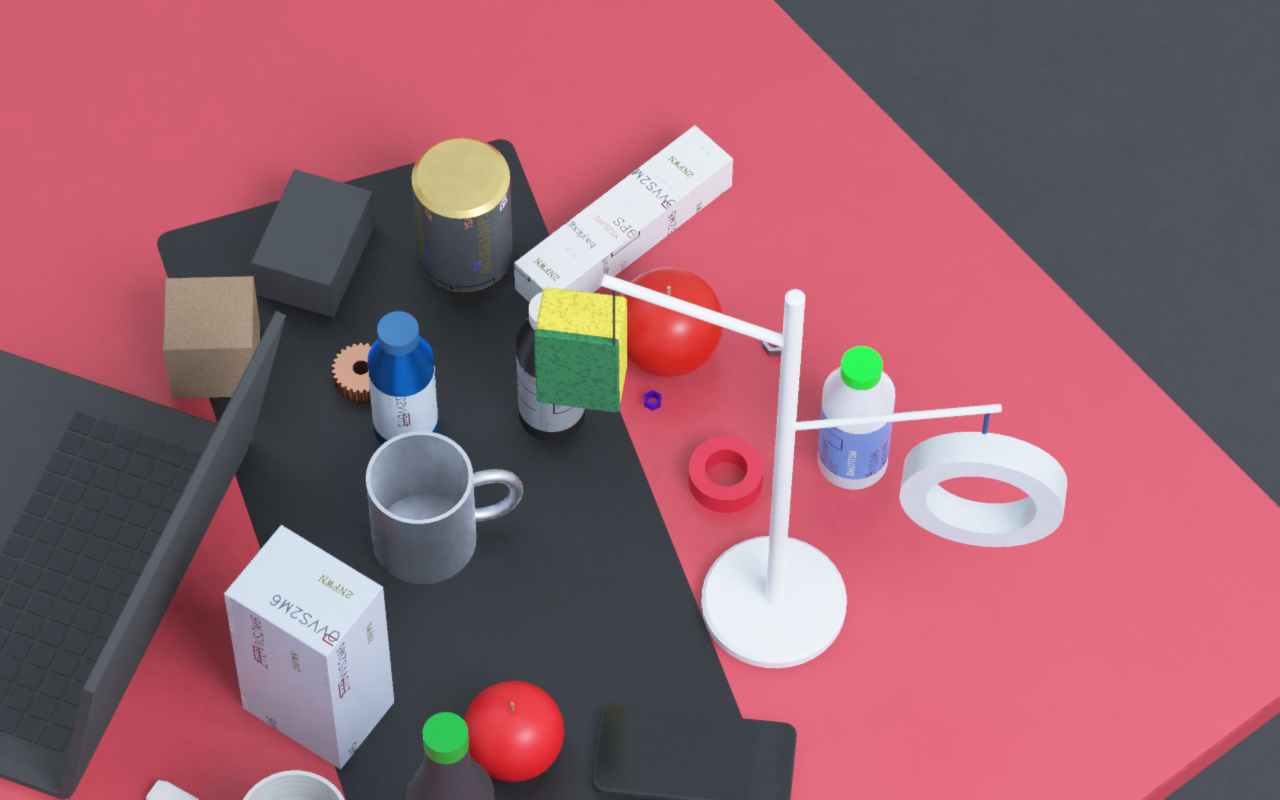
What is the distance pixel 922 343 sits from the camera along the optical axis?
3179mm

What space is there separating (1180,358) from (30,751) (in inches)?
64.14

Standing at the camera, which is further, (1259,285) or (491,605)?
(1259,285)

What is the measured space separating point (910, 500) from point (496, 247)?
18.28 inches

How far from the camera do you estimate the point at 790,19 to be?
3.338 meters

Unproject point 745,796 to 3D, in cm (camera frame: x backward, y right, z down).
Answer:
(-297.0, 7.5, 28.4)

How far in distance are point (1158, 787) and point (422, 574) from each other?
1.831 feet

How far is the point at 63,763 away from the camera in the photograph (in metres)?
2.976

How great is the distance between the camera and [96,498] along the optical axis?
3.089m

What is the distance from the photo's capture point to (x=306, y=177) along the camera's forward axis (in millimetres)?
3200

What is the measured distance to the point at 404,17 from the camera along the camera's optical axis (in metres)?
3.337

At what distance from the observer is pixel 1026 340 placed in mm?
3181

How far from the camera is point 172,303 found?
3110 mm

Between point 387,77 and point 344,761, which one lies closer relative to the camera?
point 344,761

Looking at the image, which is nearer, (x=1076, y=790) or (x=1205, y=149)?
(x=1076, y=790)

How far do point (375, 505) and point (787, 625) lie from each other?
31.4cm

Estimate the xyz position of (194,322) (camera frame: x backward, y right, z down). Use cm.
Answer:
(-310.1, -33.3, -5.8)
